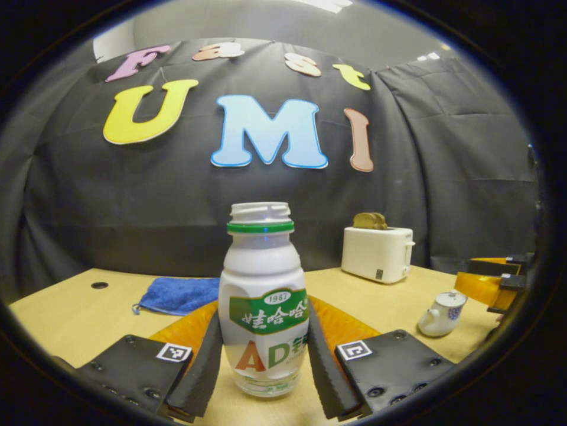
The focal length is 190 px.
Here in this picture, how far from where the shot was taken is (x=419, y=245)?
0.708 m

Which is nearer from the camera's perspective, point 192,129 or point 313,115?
point 192,129

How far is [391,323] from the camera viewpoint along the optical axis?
0.847 ft

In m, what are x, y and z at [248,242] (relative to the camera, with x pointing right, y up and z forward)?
(-0.018, -0.018, 0.095)

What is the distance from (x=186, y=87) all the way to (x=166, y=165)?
0.361 metres

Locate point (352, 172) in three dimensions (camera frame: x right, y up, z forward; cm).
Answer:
(25.8, 16.9, 65.7)

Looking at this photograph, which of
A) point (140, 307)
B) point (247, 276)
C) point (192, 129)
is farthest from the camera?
point (192, 129)

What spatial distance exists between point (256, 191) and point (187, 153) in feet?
0.816

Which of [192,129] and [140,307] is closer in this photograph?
[140,307]

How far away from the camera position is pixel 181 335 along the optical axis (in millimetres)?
71

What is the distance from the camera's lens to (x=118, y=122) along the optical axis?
396mm

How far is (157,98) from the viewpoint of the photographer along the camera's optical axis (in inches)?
17.50

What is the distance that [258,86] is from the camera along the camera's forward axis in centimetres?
55.2

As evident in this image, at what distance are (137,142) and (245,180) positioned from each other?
0.393m

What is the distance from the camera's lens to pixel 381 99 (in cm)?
75.8

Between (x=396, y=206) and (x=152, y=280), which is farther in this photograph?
(x=396, y=206)

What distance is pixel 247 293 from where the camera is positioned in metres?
0.085

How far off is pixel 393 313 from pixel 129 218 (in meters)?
0.743

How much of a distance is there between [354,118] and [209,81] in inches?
23.86

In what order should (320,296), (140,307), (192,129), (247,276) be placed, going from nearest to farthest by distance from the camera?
(247,276) → (140,307) → (320,296) → (192,129)

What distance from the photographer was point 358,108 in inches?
27.26

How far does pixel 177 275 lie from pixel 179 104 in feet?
2.109

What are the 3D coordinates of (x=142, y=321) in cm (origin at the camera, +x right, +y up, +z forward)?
(-26.4, -24.0, 22.8)
